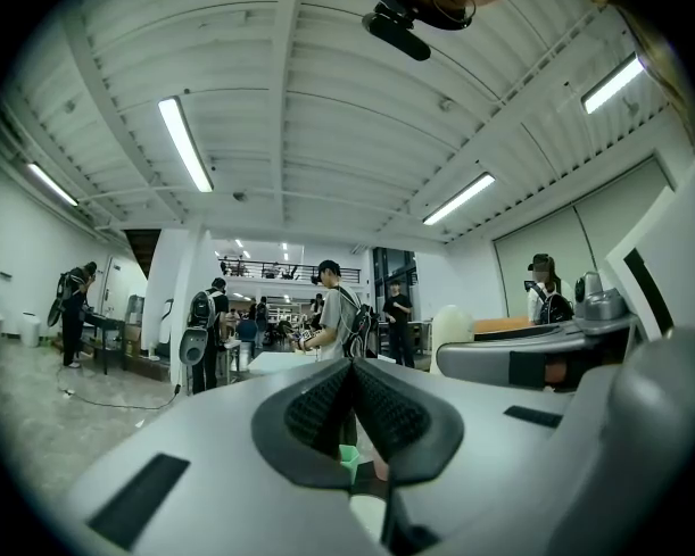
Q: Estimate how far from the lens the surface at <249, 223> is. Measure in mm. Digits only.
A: 2839
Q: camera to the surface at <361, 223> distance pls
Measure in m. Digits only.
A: 3.034
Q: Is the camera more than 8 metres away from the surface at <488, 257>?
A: No
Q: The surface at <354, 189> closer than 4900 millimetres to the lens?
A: Yes
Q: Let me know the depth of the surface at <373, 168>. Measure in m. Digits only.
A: 1.915
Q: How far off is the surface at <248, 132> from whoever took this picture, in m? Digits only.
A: 1.382
